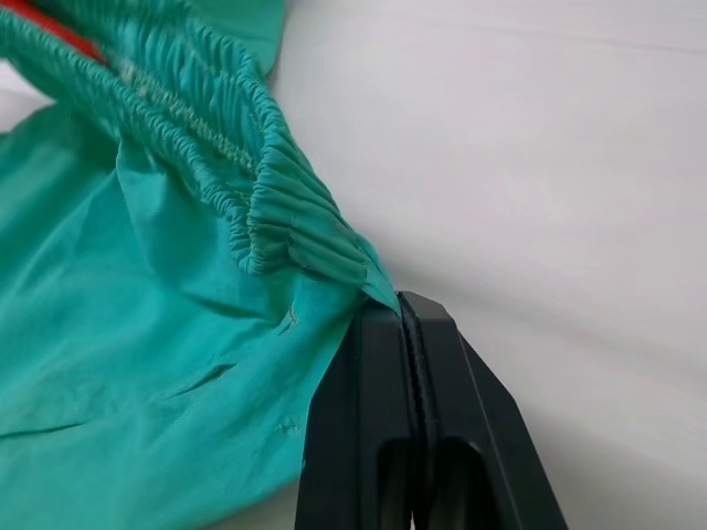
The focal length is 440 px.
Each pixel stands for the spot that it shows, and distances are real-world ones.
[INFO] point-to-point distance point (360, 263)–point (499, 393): 34 millimetres
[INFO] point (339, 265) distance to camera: 83 millimetres
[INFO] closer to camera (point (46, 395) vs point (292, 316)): point (292, 316)
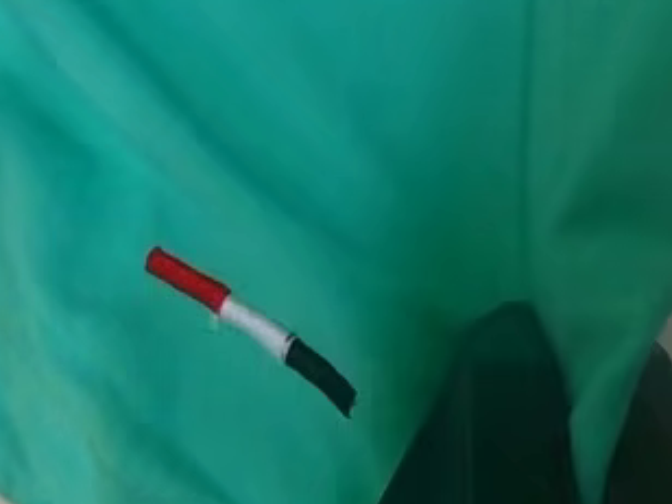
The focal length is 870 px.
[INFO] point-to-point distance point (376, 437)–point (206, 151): 38 millimetres
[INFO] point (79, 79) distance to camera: 110 millimetres
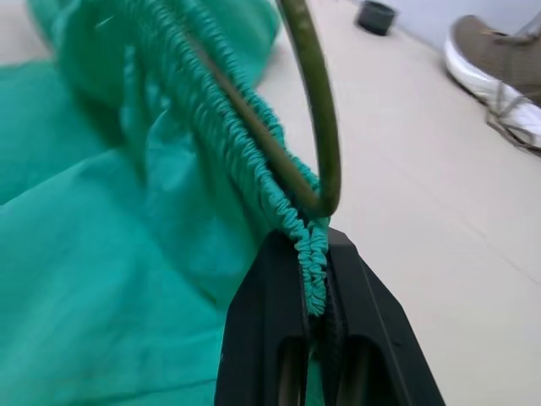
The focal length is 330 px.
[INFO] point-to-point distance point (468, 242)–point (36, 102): 309 millimetres
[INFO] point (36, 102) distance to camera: 184 millimetres
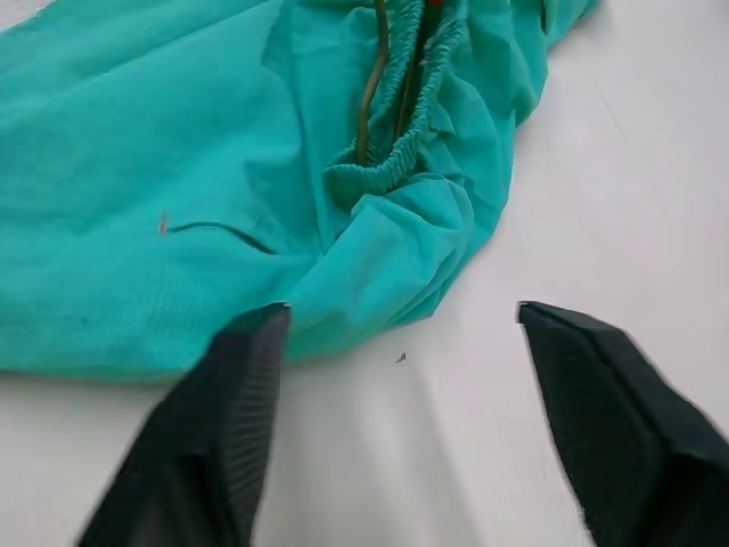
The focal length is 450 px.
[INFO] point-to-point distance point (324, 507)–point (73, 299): 104 millimetres
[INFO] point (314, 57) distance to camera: 186 millimetres
